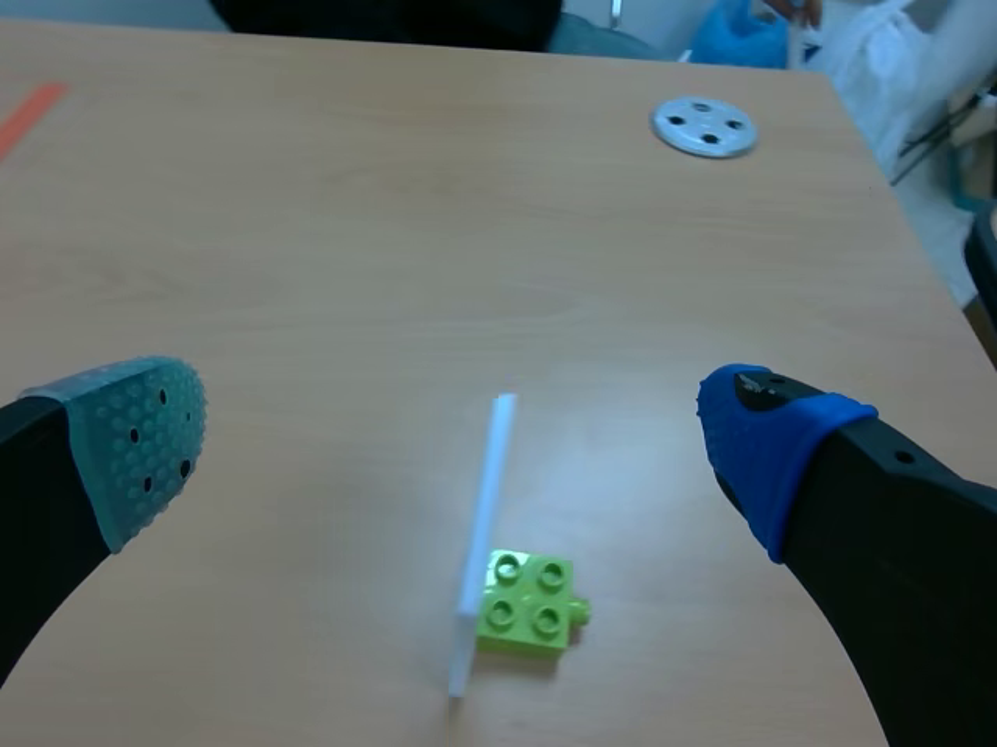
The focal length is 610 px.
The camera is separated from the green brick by nine inches.
